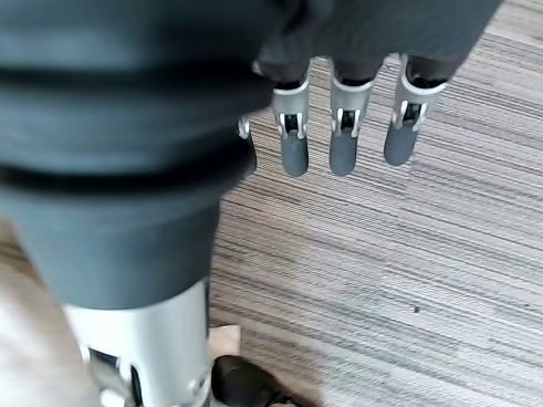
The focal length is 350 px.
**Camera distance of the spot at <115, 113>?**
approximately 0.047m

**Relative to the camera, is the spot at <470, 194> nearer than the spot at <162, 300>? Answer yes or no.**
no

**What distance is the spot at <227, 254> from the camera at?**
approximately 0.595m

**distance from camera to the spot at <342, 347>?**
approximately 0.543m

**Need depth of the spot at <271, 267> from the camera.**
approximately 0.587m

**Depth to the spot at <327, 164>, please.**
approximately 0.655m

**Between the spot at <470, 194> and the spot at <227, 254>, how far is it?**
approximately 0.447m

